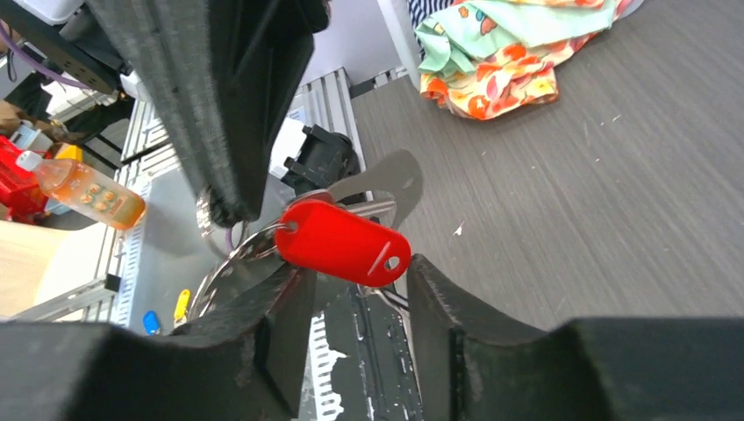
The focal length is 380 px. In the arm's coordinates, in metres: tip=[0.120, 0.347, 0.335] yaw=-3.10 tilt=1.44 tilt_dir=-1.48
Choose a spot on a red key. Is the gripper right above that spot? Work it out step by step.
Red key: pixel (334, 243)
Spot straight below the gripper: (359, 261)
Offset right in the image ≈ 0.004 m
Offset up in the image ≈ -0.008 m (as if seen from straight overhead; perspective puts the point's pixel above the landing spot)
Image right, in the arm's axes = (cos(yaw), sin(yaw)) = (cos(-3.10), sin(-3.10)) = (-0.999, -0.042)
Image up, in the arm's axes = (-sin(yaw), cos(yaw)) = (0.042, -0.999)
Move = offset right × image right + offset up × image up = 0.004 × (-0.999, -0.042) + (-0.008) × (0.042, -0.999) = (-0.004, 0.008) m
New position = tip + move = (0.120, 0.347) + (-0.004, 0.008) = (0.116, 0.355) m
Distance to move = √((-0.004)² + 0.008²) = 0.009 m
Lined up (within 0.02 m)? 0.009 < 0.02, so yes
